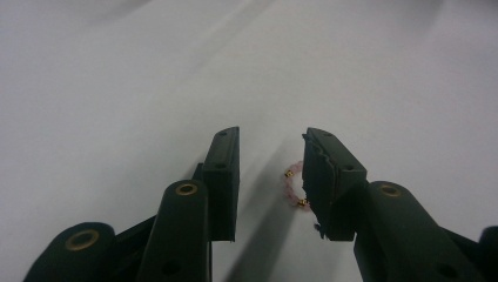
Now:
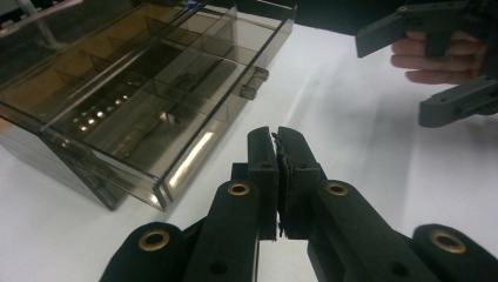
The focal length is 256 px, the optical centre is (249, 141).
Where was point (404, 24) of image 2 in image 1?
moved
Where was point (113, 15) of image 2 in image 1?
out of view
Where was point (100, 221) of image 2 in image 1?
out of view
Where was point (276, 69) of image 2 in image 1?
out of view
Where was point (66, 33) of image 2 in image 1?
out of view
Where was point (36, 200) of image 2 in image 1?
out of view
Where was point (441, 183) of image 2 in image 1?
[483, 17]
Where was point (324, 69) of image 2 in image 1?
out of view
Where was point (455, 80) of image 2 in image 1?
out of view
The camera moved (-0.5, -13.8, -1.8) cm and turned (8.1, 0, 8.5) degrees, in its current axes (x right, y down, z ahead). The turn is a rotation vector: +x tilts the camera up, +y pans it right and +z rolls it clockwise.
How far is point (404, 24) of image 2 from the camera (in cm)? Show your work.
In image 1: it moved, so can't triangulate
Depth by eye ≈ 21.8 cm
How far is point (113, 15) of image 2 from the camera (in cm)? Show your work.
In image 1: out of view, so can't triangulate
Depth by eye ≈ 29.7 cm
